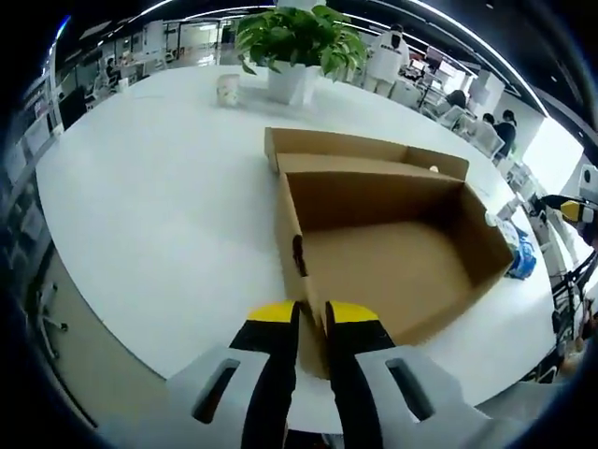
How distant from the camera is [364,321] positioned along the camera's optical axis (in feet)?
0.27

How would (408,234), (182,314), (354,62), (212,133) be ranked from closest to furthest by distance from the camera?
(182,314)
(408,234)
(212,133)
(354,62)

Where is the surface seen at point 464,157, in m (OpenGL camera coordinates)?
(0.661, 0.248, -0.607)

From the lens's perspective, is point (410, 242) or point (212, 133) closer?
point (410, 242)

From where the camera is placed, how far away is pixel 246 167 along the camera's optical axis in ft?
0.95

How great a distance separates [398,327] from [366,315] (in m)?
0.11

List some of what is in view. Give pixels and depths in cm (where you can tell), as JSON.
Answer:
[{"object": "table", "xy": [140, 206], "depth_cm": 20.7}, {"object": "potted green plant", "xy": [299, 37]}, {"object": "blue pack", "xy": [519, 254]}, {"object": "brown cardboard shoe box", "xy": [383, 253], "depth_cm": 22.1}, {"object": "small cup", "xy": [227, 89], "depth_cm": 40.0}]

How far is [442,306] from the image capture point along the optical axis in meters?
0.18

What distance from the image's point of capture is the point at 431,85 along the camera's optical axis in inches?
91.25

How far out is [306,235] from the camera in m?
0.22

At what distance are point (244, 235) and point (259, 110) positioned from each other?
36.6cm

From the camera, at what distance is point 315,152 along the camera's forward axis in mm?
308

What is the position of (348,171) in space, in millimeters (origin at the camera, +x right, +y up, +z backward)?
(39, 42, -178)

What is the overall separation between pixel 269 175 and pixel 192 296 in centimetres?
19.9

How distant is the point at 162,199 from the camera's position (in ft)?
0.73

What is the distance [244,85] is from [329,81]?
46.0cm

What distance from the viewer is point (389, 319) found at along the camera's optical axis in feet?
0.54

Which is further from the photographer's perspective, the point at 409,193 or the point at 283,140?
the point at 283,140
